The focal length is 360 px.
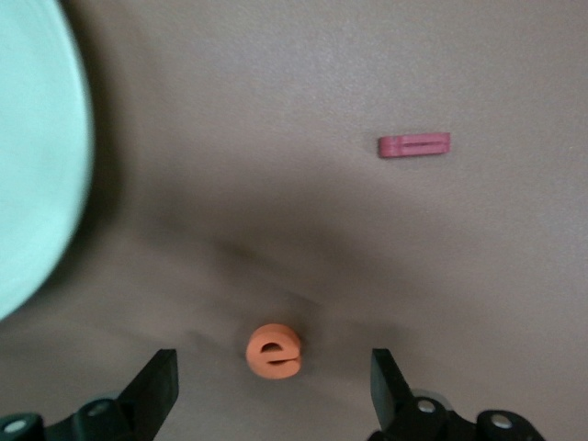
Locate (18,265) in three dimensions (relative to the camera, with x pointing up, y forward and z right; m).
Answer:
(-0.018, 0.152, -0.120)

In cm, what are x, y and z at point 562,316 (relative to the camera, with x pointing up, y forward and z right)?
(-4.3, 16.6, 12.5)

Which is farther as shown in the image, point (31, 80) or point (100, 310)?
point (100, 310)

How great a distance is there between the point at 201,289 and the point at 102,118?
0.285 ft

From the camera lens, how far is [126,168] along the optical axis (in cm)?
15.6

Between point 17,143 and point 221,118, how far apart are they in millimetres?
87

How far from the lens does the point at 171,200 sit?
0.16 metres

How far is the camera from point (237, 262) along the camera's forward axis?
0.17 meters

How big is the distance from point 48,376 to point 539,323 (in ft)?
0.80

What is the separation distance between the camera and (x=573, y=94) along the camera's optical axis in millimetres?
144

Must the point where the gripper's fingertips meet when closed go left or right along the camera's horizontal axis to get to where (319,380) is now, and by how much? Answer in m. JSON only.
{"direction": "right", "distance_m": 0.022}

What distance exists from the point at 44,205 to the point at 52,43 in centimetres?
6.5

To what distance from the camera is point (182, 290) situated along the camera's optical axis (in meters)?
0.17

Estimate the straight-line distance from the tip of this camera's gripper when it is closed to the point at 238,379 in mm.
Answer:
29

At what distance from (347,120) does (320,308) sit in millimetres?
86

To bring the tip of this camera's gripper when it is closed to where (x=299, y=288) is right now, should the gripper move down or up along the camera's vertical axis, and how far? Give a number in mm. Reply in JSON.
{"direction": "up", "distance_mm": 32}

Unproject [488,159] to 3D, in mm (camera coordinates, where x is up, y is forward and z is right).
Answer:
(28, 151, 82)

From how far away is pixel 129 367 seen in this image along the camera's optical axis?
17.8 centimetres

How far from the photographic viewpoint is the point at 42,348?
0.18 meters

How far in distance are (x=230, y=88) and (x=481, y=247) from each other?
0.428ft

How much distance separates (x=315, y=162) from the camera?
0.15 meters

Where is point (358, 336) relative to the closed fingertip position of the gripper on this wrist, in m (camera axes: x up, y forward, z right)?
(0.008, 0.007, 0.040)

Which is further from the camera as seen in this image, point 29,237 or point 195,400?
point 195,400

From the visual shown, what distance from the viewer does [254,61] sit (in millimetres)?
145
